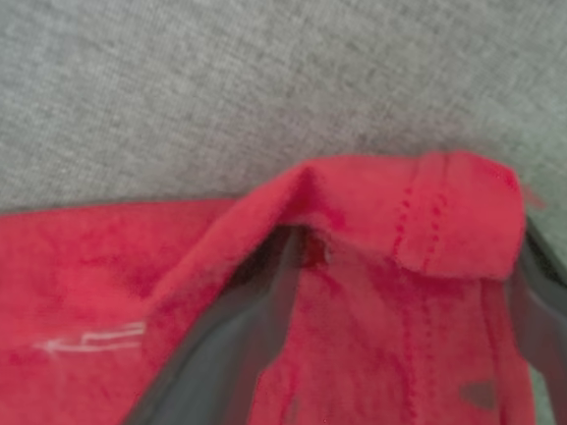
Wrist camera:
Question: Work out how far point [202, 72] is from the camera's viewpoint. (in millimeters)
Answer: Point [202, 72] sits about 84 mm away.

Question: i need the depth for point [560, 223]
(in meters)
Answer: Roughly 0.079 m.

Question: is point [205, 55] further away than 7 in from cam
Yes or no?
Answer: no

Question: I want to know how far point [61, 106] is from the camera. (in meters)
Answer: That's 0.091 m.

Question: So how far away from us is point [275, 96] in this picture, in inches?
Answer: The camera is 3.3 in from point [275, 96].

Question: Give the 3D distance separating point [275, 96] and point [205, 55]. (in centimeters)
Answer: Just about 1.3 cm.

